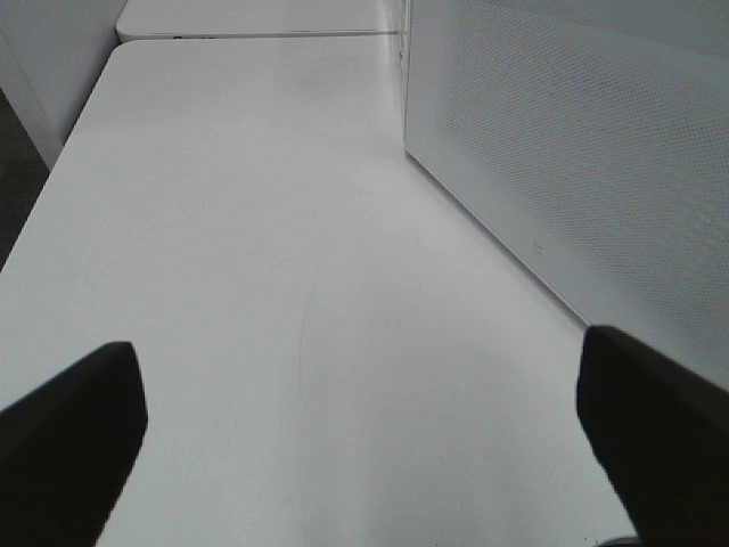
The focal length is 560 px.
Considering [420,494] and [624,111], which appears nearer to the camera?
[624,111]

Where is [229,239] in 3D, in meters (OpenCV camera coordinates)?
(-0.114, -0.007, 0.482)

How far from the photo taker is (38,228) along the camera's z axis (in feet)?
1.63

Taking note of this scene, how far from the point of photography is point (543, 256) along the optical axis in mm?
419

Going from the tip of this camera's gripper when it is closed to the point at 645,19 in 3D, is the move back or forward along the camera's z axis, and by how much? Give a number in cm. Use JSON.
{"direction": "forward", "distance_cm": 14.8}

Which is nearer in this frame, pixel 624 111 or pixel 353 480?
pixel 624 111

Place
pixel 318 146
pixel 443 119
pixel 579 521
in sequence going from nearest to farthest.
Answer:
pixel 579 521 < pixel 443 119 < pixel 318 146

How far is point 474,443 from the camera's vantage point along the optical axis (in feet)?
1.19

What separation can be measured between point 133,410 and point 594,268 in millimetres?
328

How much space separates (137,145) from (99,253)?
14.3cm

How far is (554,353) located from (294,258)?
0.21 metres

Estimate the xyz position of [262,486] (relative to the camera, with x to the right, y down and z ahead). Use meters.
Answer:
(-0.061, 0.146, 0.348)

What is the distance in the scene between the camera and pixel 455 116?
441mm

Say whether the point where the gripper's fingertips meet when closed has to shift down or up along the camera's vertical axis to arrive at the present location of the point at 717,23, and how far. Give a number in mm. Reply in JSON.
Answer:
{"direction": "up", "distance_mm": 127}

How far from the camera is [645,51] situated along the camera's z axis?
0.905ft

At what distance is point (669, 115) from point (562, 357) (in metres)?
0.19

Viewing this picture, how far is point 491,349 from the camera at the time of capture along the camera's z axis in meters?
0.41

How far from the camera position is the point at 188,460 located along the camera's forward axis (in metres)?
0.36

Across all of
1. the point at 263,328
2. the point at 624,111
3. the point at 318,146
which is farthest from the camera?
the point at 318,146

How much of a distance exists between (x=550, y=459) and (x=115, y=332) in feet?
1.04

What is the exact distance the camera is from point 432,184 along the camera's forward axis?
52.0 cm

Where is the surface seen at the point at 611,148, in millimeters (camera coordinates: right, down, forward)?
(140, -56, 319)

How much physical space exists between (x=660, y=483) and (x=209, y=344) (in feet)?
1.18

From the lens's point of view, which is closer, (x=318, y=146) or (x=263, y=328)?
(x=263, y=328)

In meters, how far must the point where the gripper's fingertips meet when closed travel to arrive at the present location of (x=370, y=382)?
0.28

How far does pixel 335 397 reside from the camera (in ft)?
1.26

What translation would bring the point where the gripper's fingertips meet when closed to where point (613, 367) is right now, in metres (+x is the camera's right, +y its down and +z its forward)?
(0.048, -0.009, -0.014)
